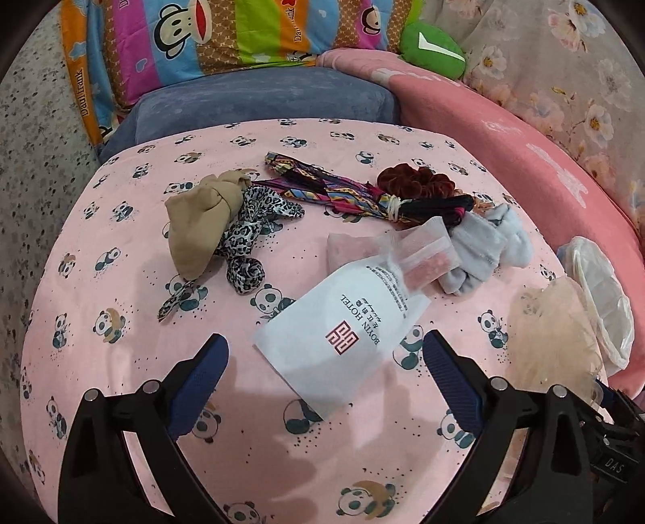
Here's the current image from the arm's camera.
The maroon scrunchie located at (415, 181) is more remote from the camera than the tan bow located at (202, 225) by 0.071 meters.
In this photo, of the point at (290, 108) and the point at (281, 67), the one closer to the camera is the point at (290, 108).
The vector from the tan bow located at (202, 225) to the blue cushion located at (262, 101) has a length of 0.441 meters.
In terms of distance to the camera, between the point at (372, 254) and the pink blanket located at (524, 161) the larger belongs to the pink blanket located at (524, 161).
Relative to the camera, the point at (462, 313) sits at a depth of 0.176 meters.
